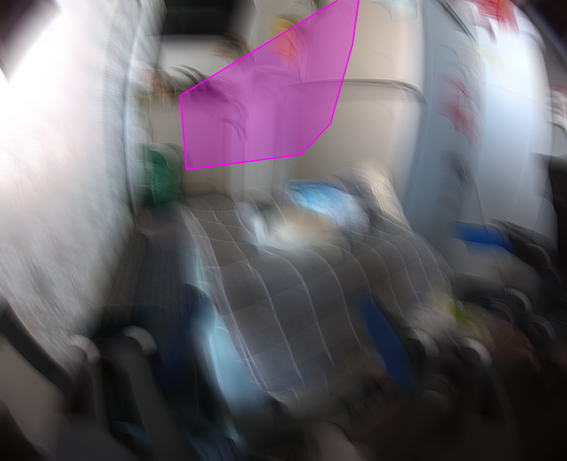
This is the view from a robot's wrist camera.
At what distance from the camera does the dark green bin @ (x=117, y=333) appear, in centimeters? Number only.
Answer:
30.5
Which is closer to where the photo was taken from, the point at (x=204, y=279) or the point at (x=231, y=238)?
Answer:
point at (x=204, y=279)
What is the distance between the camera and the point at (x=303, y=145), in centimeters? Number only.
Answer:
57.5
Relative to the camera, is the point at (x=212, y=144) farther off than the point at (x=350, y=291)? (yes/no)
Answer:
Yes.
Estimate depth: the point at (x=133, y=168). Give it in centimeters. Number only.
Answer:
114.7
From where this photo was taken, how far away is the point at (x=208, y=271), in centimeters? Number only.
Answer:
16.7
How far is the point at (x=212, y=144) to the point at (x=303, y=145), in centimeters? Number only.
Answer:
100.9
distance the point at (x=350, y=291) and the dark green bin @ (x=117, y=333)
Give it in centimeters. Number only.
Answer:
42.7
